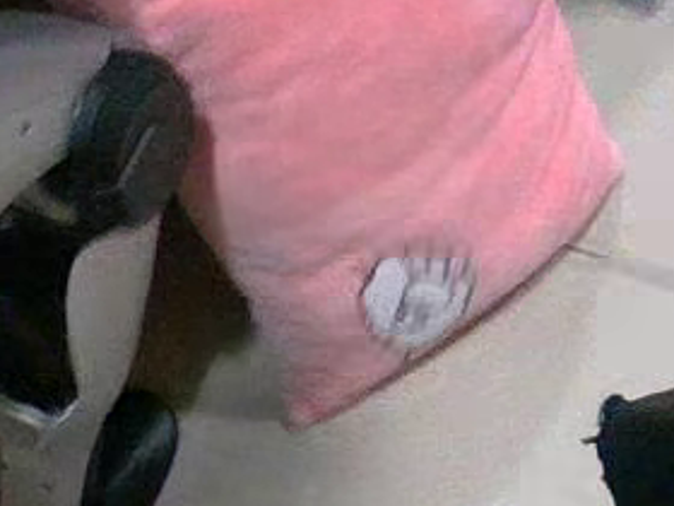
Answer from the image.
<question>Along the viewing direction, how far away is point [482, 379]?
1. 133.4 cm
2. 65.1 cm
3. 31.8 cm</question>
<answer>2. 65.1 cm</answer>
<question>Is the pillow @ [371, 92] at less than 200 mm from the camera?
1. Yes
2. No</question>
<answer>2. No</answer>
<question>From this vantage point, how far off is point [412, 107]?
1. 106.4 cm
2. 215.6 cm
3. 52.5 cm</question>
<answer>3. 52.5 cm</answer>
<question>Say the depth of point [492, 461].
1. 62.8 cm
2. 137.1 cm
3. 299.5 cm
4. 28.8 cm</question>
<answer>1. 62.8 cm</answer>
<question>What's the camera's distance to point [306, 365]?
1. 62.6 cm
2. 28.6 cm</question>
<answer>1. 62.6 cm</answer>
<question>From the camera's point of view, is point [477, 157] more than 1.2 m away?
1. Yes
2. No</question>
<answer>2. No</answer>
